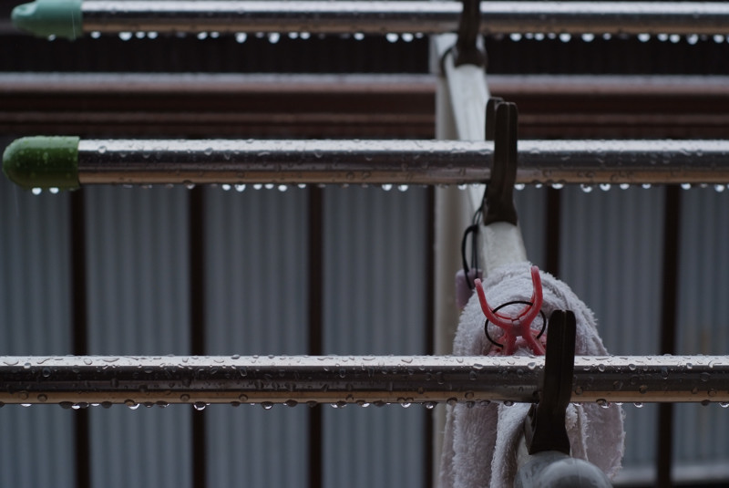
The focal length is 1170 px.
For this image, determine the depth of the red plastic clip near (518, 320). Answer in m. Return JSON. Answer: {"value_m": 0.794}
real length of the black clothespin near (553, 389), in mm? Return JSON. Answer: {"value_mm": 88}
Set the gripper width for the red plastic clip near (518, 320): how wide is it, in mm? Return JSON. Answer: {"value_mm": 36}
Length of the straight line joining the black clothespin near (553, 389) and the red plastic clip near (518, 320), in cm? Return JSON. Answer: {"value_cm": 7.9}
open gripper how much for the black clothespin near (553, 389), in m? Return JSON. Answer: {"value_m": 0.018}
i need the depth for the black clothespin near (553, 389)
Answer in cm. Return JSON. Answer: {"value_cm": 72.6}
